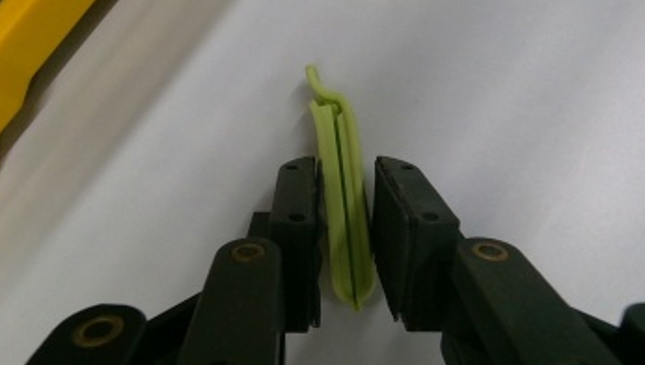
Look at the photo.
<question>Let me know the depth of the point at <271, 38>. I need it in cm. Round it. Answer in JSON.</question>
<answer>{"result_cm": 13}</answer>
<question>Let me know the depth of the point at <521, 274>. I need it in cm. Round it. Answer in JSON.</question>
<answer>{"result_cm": 6}</answer>
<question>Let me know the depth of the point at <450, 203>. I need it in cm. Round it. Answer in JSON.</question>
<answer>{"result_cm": 11}</answer>
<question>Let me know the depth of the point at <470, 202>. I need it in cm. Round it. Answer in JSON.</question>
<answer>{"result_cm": 11}</answer>
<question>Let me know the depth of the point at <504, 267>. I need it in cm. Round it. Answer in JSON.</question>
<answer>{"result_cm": 6}</answer>
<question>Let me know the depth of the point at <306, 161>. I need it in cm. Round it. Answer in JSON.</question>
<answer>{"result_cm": 10}</answer>
